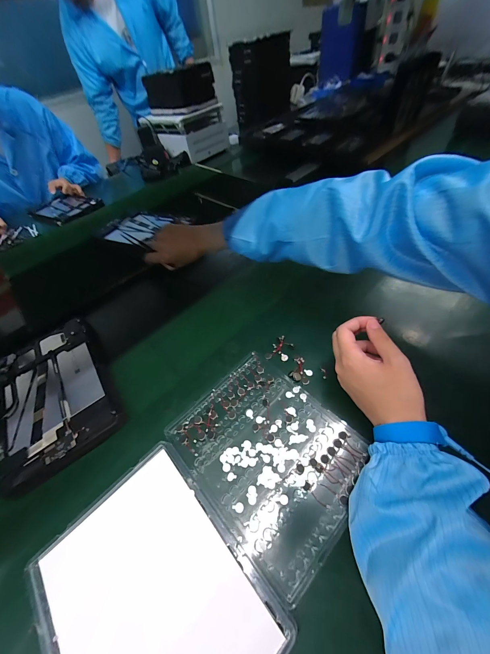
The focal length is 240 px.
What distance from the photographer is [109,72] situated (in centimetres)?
125.9

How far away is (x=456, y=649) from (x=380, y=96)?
1.242 meters

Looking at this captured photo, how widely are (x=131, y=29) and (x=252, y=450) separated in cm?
185.8

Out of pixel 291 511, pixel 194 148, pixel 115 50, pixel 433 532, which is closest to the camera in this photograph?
pixel 433 532

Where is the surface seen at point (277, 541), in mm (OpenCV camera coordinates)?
(32, 213, 242)

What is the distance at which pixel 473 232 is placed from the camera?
21.7cm

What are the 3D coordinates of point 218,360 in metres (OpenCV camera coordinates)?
(-0.043, 0.054, 0.390)

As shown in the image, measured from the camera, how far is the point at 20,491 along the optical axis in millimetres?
292

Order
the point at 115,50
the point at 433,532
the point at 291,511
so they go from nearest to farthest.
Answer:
the point at 433,532, the point at 291,511, the point at 115,50

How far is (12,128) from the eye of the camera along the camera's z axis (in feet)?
2.798

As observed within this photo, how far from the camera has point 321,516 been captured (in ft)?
0.817

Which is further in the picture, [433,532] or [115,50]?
[115,50]

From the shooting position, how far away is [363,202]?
0.287 meters

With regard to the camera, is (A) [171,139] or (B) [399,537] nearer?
(B) [399,537]

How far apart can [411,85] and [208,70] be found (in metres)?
0.664

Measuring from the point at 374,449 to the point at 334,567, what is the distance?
118 mm

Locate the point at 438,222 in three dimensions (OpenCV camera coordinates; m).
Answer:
(0.190, -0.103, 0.240)

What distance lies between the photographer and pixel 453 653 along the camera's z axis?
0.144 meters

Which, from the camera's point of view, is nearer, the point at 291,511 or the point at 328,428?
the point at 291,511

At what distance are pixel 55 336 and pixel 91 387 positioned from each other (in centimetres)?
15.6

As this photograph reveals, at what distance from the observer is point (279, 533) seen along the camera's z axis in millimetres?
246

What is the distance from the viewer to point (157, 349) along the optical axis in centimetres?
41.7

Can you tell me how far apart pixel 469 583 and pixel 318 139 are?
1093 mm
